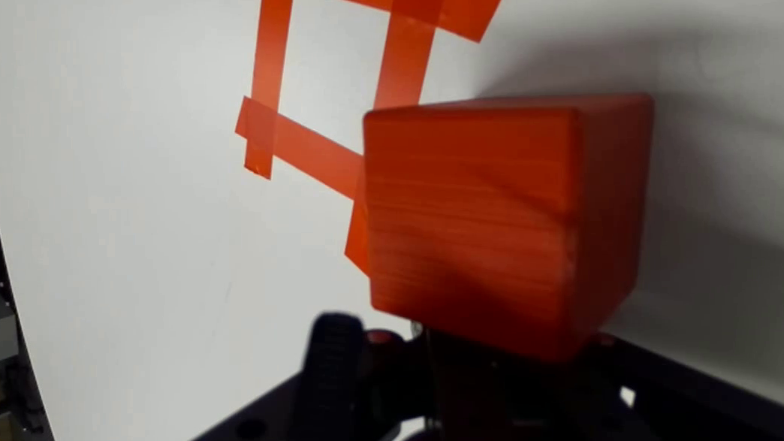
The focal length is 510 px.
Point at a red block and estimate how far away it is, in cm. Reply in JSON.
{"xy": [507, 225], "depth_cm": 10.1}
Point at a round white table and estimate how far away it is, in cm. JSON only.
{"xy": [122, 270], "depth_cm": 36.6}
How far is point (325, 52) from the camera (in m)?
0.189
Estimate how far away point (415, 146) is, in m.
0.111
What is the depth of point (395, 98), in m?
0.173
